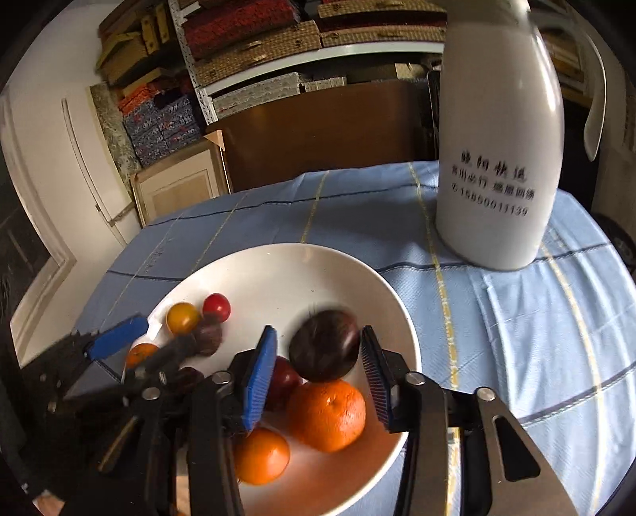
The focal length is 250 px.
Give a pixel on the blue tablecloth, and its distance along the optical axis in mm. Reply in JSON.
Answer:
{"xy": [517, 318], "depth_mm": 164}

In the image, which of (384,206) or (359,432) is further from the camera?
(384,206)

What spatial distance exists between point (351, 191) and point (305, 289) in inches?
8.13

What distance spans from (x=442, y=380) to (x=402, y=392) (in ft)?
0.353

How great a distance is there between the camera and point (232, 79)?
735mm

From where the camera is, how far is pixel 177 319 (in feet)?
0.645

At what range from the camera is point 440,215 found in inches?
9.88

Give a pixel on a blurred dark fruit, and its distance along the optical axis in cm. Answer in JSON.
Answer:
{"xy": [323, 345], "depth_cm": 11.5}

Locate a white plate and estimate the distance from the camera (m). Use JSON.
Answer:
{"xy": [278, 262], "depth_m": 0.247}

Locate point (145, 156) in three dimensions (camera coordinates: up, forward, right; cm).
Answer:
(66.9, 104.5, -102.0)

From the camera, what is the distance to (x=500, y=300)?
0.596 feet

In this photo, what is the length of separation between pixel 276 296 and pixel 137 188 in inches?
52.66

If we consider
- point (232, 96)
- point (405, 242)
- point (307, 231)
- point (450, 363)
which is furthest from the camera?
point (232, 96)

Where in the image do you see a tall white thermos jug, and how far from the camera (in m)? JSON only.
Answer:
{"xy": [497, 158], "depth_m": 0.143}

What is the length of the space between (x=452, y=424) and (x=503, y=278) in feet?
0.653

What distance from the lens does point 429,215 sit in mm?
286

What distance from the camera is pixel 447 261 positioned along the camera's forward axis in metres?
0.232

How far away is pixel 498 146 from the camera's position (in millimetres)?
136

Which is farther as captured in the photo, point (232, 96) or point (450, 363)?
point (232, 96)

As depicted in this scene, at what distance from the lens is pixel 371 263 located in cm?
25.2

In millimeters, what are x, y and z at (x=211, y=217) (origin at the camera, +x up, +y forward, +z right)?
(99, 422, -205)
